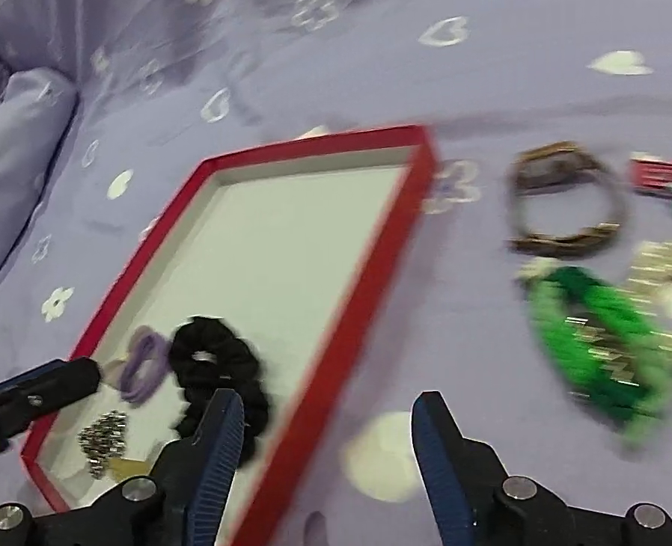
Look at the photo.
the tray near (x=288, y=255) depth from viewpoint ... 29 centimetres
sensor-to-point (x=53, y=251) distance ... 47 centimetres
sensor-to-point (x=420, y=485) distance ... 16 centimetres
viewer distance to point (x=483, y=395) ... 17 centimetres
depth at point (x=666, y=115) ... 19 centimetres
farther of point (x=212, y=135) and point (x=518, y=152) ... point (x=212, y=135)
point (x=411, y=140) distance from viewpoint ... 27 centimetres
